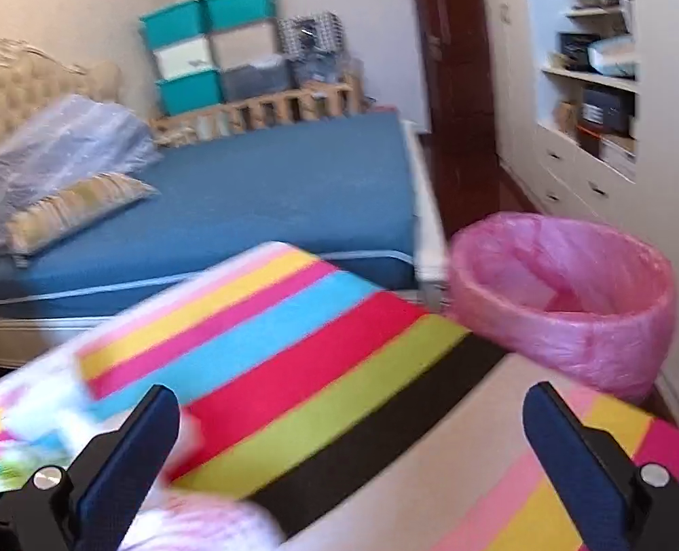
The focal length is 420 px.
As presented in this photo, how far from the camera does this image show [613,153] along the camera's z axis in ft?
3.801

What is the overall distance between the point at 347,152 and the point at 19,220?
1232 mm

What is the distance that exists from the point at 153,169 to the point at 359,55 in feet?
8.787

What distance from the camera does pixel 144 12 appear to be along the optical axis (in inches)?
118.84

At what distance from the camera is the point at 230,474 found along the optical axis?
0.254 m

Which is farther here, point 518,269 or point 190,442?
point 518,269

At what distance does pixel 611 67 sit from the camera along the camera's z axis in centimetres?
120.8

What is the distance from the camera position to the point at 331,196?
1087mm

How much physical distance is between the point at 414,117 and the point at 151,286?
3.601 meters

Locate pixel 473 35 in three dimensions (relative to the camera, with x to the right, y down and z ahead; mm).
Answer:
(1223, -2216, 3264)

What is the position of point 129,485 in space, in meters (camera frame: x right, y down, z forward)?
(-0.047, 0.047, 0.076)

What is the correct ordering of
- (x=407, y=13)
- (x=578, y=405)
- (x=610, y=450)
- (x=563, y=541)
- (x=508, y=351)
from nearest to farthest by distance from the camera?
(x=610, y=450) < (x=563, y=541) < (x=578, y=405) < (x=508, y=351) < (x=407, y=13)

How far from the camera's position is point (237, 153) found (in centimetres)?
178.8

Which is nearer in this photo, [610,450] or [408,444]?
[610,450]

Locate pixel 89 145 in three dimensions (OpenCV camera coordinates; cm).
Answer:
(-121.2, -62.3, 169.7)

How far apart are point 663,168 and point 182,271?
1.304 metres

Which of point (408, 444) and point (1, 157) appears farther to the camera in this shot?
point (1, 157)

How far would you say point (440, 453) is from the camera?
0.809ft

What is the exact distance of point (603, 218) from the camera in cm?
130.9

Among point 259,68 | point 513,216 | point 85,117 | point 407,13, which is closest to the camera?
point 513,216

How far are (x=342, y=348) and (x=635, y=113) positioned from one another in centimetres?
140.1

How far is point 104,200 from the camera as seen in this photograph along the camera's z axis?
4.185 feet

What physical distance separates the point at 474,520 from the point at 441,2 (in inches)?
159.26
